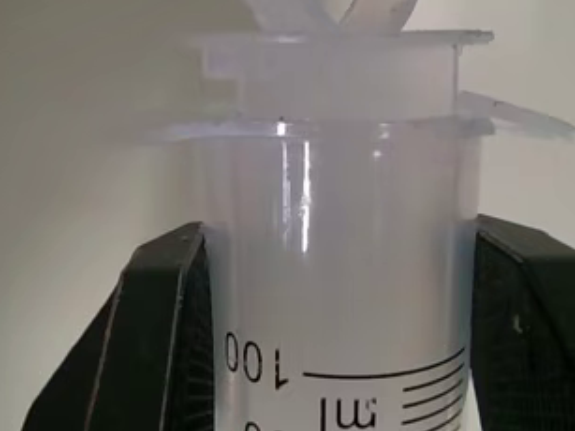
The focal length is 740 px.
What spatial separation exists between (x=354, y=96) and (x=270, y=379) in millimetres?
35

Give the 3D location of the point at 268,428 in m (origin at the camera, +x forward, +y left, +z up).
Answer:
(0.092, 0.002, -0.026)

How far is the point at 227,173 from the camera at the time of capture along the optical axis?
89mm

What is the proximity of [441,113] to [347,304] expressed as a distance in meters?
0.03

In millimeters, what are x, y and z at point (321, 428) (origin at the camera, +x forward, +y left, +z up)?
(90, -4, -26)

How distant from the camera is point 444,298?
90 mm

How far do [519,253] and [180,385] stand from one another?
0.04 meters

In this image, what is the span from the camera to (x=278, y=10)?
0.09 meters

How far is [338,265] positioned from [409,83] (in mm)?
22

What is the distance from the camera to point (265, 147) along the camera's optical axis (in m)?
0.09

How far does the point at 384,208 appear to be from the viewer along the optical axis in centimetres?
8.5

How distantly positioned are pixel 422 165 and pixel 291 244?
0.057 feet

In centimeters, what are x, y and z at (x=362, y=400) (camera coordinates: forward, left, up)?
(8.9, -0.9, -2.2)

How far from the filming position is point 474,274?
93 millimetres

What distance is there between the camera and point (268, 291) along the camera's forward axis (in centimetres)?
8.9

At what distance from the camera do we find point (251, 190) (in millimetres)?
88

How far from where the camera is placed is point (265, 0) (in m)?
0.09
